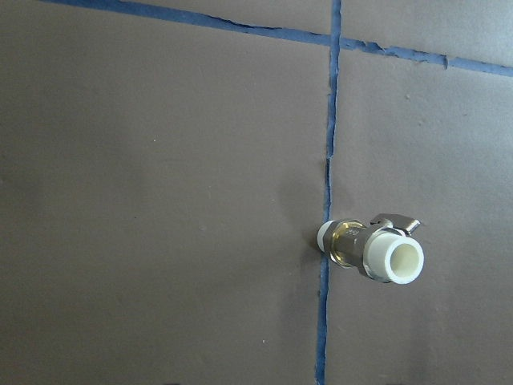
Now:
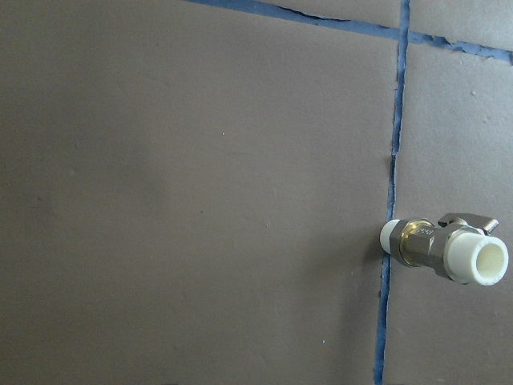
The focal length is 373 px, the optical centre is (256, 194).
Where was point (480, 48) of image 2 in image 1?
[413, 53]
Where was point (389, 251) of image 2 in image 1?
[324, 251]
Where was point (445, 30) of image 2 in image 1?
[377, 35]
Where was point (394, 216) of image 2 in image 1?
[331, 218]
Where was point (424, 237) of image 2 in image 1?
[351, 237]
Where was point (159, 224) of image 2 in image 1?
[91, 231]
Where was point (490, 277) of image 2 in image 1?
[406, 276]
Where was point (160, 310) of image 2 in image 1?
[95, 315]
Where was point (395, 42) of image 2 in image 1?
[327, 48]
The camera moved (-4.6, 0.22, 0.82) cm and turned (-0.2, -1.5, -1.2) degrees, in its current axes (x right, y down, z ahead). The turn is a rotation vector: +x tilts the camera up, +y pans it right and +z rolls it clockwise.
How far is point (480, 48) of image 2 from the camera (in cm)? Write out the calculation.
Same point in image 1: (413, 53)
Lens distortion: small
Without the rotation = (413, 53) rotated by (0.2, 1.5, 1.2) degrees = (428, 53)
Shift in x = 428 − 480 = -52 px
Pixels from centre = 428 − 256 = 172 px
Depth = (focal length × move right − pixels from centre × move ahead) ÷ shift = (373 × (-4.6) − 172 × 0.82) ÷ (-52) = (-1715.8 − 141.04) ÷ (-52) = -1856.84 ÷ (-52) = 35.7 cm
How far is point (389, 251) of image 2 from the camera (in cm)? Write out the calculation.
Same point in image 1: (324, 251)
Lens distortion: small
Without the rotation = (324, 251) rotated by (0.2, 1.5, 1.2) degrees = (333, 251)
Shift in x = 333 − 389 = -56 px
Pixels from centre = 333 − 256 = 77 px
Depth = (focal length × move right − pixels from centre × move ahead) ÷ shift = (373 × (-4.6) − 77 × 0.82) ÷ (-56) = (-1715.8 − 63.14) ÷ (-56) = -1778.94 ÷ (-56) = 31.8 cm
